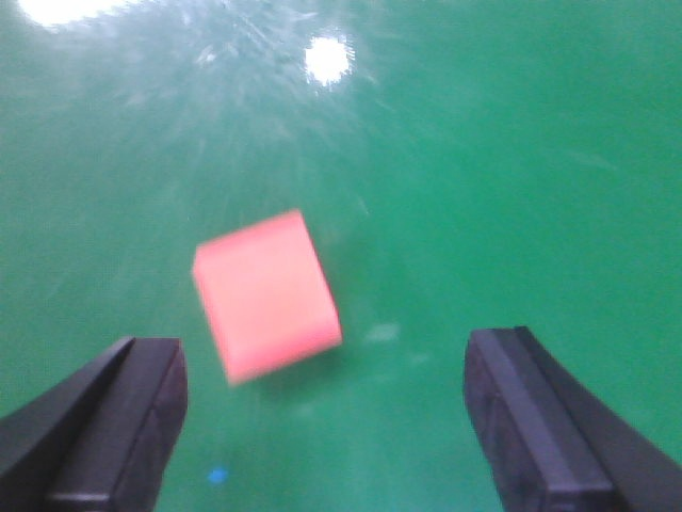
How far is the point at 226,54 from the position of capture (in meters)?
0.192

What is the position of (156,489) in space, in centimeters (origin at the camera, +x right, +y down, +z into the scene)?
(-3.1, 4.5, 9.4)

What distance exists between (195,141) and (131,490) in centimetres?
13.3

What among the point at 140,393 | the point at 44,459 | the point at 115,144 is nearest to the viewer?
the point at 44,459

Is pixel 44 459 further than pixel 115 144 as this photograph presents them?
No

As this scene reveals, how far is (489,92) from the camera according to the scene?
19.9 cm

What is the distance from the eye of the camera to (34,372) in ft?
0.594

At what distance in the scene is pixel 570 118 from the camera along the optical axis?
0.659 ft

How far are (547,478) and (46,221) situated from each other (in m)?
0.173

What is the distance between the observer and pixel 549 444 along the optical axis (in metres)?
0.080

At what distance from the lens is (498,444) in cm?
9.5

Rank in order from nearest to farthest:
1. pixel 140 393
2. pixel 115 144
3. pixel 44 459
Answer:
pixel 44 459
pixel 140 393
pixel 115 144

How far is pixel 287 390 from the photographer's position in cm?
18.8

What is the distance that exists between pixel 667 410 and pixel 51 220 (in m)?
0.234

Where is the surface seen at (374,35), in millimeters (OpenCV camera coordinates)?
(17, -74, 197)

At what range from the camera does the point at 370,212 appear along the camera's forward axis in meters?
0.193

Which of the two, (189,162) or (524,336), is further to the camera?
(189,162)

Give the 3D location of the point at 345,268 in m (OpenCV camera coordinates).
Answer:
(0.006, 0.013, 0.191)

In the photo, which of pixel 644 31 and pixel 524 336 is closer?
pixel 524 336

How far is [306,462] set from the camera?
0.613 feet

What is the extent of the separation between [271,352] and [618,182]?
145mm

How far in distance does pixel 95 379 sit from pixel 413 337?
0.408 ft

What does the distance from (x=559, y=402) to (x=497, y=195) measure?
0.120 metres
